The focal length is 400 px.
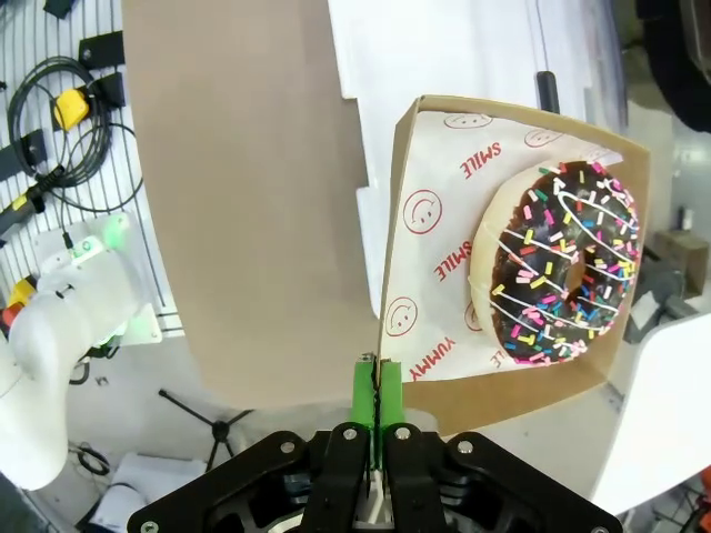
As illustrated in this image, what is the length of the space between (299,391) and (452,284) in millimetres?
438

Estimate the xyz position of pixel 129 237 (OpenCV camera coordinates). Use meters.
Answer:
(-0.382, -0.067, 0.600)

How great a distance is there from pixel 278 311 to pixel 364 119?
259 mm

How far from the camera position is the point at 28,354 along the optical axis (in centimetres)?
36.9

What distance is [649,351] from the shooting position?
610 millimetres

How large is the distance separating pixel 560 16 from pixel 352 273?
16.84 inches

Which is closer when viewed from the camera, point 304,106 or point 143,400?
point 304,106

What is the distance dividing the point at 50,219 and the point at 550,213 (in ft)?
2.499

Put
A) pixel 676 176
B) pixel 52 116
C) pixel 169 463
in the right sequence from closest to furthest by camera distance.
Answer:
pixel 52 116, pixel 676 176, pixel 169 463

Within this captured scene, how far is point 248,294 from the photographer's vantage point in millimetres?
496

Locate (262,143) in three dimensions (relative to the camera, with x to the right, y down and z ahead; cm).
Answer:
(-10.6, -15.1, 43.1)

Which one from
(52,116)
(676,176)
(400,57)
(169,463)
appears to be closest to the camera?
(400,57)

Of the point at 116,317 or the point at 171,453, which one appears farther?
the point at 171,453

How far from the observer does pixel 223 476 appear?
0.084 metres

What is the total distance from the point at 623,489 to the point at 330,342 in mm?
933

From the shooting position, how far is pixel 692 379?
2.168ft

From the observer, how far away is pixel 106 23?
0.472m

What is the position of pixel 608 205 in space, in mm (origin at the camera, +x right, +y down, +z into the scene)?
(105, -30, 143)

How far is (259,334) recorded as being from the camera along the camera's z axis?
20.39 inches

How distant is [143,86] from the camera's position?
0.394 meters

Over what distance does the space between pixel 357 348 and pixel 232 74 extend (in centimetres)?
37.8

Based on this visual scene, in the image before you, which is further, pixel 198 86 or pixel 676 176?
pixel 676 176

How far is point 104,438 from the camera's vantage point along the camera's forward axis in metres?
1.713
